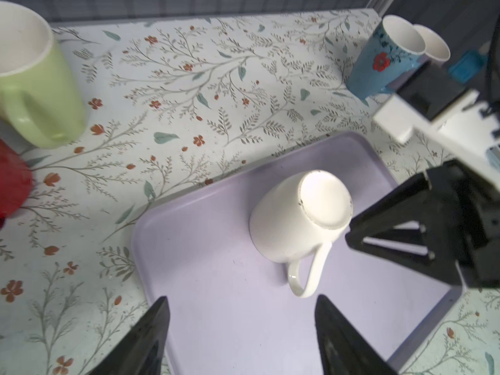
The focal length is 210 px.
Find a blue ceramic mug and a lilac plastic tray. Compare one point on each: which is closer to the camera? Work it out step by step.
Blue ceramic mug: at (392, 51), depth ≈ 32.8 cm
Lilac plastic tray: at (242, 327), depth ≈ 22.1 cm
Comparison: 22.1 < 32.8
Answer: lilac plastic tray
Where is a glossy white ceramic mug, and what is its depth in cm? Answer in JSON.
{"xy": [301, 216], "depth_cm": 17.7}
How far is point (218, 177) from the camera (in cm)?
28.4
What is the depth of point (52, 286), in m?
0.201
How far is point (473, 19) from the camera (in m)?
0.463
